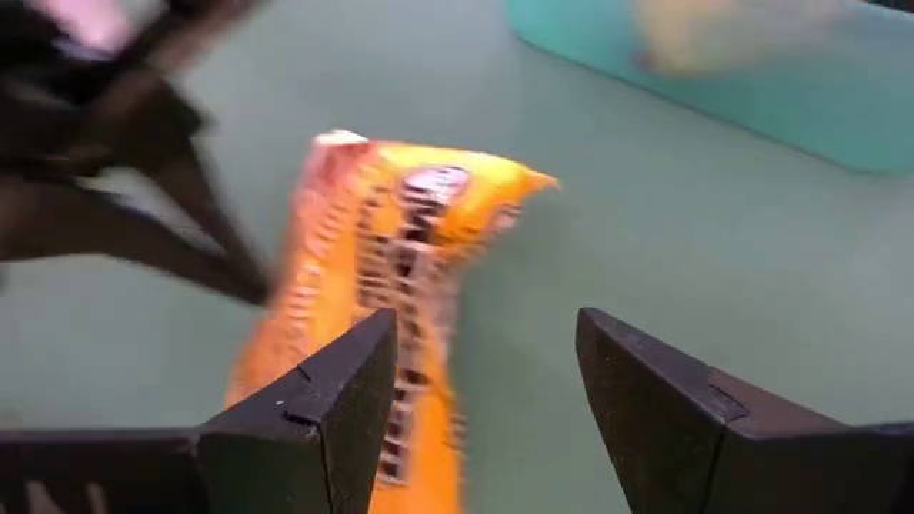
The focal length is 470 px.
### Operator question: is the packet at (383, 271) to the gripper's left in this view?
yep

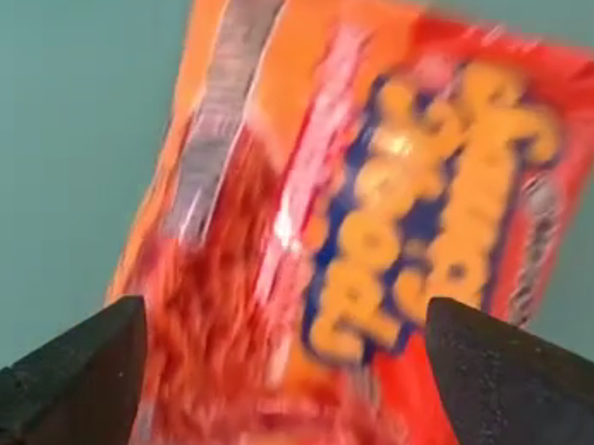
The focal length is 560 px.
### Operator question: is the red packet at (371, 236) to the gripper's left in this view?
nope

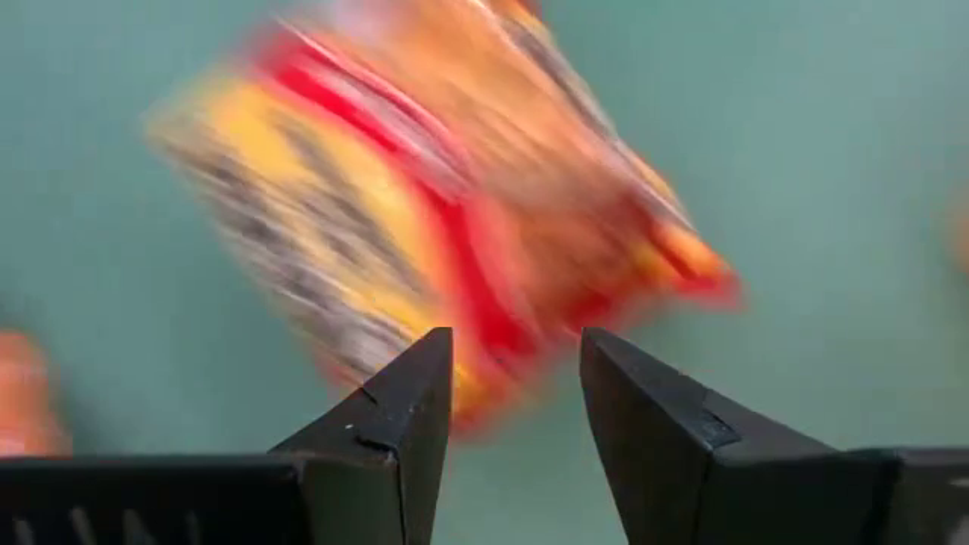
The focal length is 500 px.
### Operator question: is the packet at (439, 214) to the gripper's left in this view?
yep

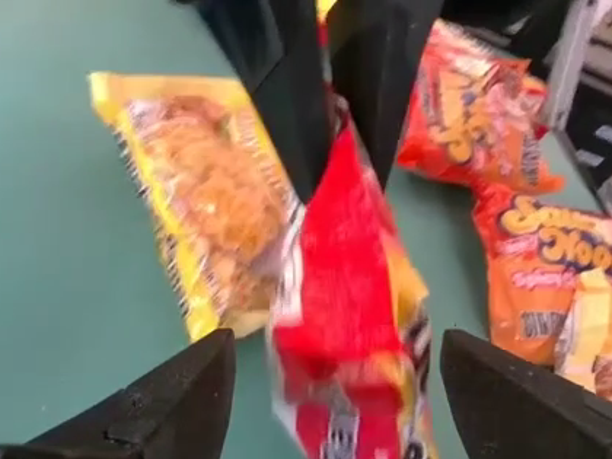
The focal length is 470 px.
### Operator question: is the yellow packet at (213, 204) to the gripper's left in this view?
yep

